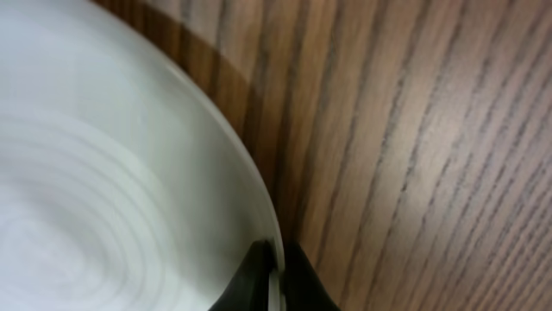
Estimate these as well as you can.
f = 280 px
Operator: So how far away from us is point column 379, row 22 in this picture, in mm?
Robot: 72 millimetres
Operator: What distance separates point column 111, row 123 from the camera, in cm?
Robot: 8.5 centimetres
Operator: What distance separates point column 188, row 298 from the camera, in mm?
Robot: 108 millimetres
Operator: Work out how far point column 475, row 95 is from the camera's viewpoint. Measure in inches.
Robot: 3.0 inches
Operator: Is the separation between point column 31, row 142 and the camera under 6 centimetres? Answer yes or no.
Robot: no
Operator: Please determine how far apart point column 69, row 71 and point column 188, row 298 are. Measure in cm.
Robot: 8.8 centimetres
